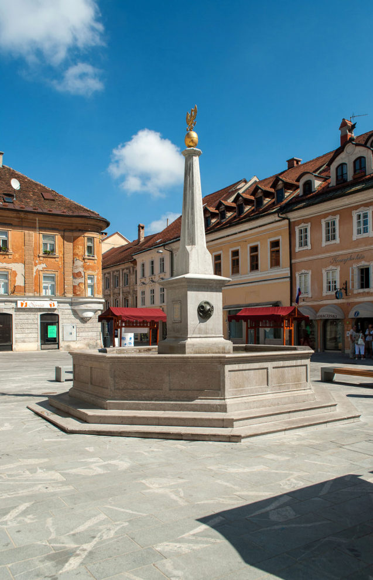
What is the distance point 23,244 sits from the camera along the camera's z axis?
3362cm

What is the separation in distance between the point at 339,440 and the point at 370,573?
395 centimetres

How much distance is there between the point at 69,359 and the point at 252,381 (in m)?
18.9

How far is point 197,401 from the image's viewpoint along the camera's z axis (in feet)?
25.5

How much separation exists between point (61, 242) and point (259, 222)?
49.3 ft

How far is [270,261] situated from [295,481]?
27928 millimetres

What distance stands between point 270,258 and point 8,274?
18882 millimetres

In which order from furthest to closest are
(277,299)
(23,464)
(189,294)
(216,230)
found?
(216,230) > (277,299) > (189,294) > (23,464)

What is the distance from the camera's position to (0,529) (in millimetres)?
4078

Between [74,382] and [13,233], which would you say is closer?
[74,382]

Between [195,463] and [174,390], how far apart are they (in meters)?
2.07

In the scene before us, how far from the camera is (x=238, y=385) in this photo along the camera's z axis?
7.92 metres

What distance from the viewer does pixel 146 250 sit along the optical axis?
1912 inches

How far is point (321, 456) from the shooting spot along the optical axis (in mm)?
6246

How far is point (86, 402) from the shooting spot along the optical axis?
29.6 ft

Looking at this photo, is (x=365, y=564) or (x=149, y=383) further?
(x=149, y=383)

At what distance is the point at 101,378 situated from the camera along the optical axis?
859 centimetres

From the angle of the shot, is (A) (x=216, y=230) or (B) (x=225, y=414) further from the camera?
(A) (x=216, y=230)

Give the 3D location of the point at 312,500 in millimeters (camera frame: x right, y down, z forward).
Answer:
(1295, 2168, 4691)

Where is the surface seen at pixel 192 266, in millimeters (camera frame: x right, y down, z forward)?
(126, -505, 9836)

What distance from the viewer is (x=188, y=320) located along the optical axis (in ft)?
30.7

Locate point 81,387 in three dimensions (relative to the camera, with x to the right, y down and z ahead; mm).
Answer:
(-2203, 2043, 9586)

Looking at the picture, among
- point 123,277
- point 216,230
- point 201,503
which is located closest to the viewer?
point 201,503
